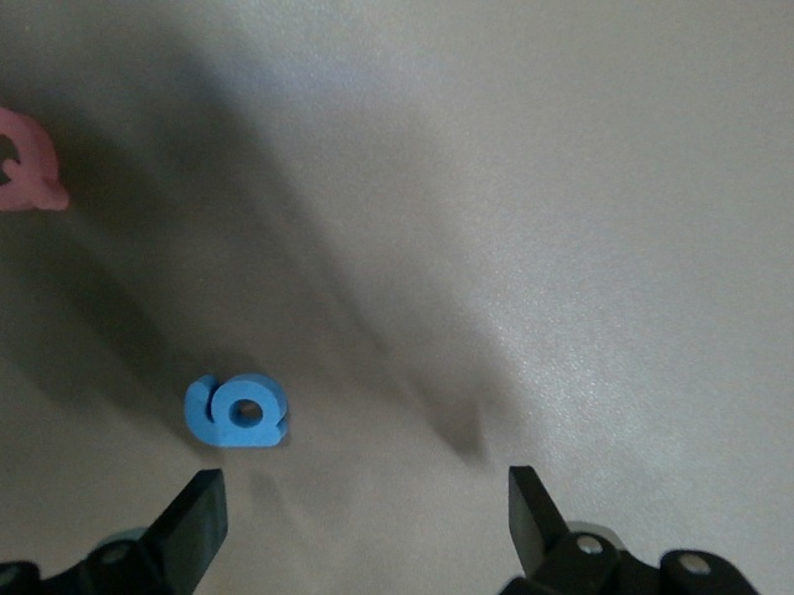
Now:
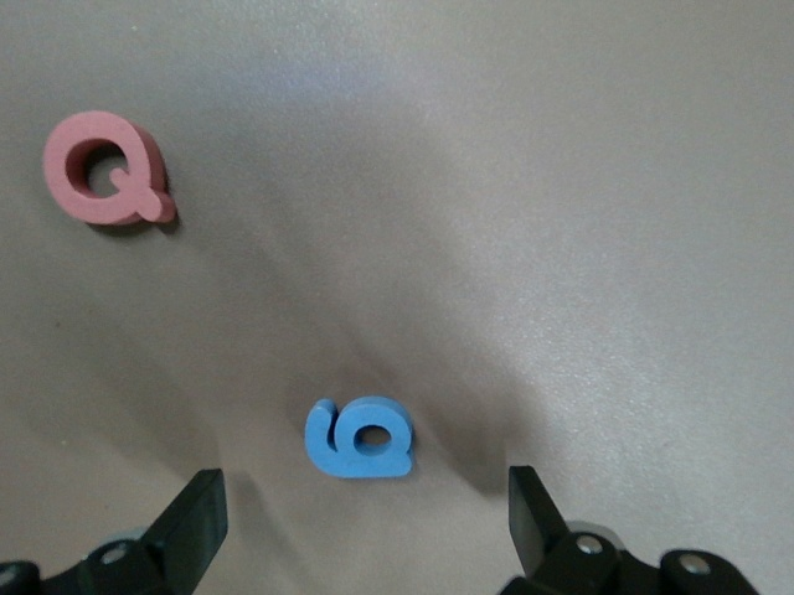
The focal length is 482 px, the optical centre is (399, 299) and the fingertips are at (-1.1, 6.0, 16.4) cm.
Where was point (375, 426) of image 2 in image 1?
[248, 401]
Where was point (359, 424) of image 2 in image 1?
[233, 398]
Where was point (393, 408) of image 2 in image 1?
[265, 385]
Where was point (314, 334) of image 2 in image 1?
[217, 315]
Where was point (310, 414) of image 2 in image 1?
[189, 388]
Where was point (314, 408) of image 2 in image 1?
[194, 383]
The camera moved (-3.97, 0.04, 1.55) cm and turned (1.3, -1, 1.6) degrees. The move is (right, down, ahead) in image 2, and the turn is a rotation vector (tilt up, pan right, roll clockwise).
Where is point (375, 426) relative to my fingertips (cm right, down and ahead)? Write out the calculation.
Same point in image 1: (248, 401)
Lens distortion: small
With the camera's turn undone = (248, 401) rotated by (-1.3, 1, -1.6) degrees = (259, 416)
Shift in x = 259 − 375 = -116 px
Pixels from centre = 259 − 399 = -140 px
Depth = (focal length × move right − pixels from centre × move ahead) / shift = (482 × (-3.97) − (-140) × 1.55) / (-116) = (-1913.54 − (-217)) / (-116) = -1696.54 / (-116) = 14.6 cm
Right of the camera = (x − centre x) × depth / focal length = (375 − 399) × 14.6 / 482 = -0.7 cm
Down from the camera = (y − centre y) × depth / focal length = (426 − 299) × 14.6 / 482 = 3.8 cm
From the fingertips = (right, down, depth) − fingertips = (-0.7, 3.8, 14.6) − (-1.1, 6.0, 16.4) = (0.4, -2.2, -1.8) cm
Between the fingers? no
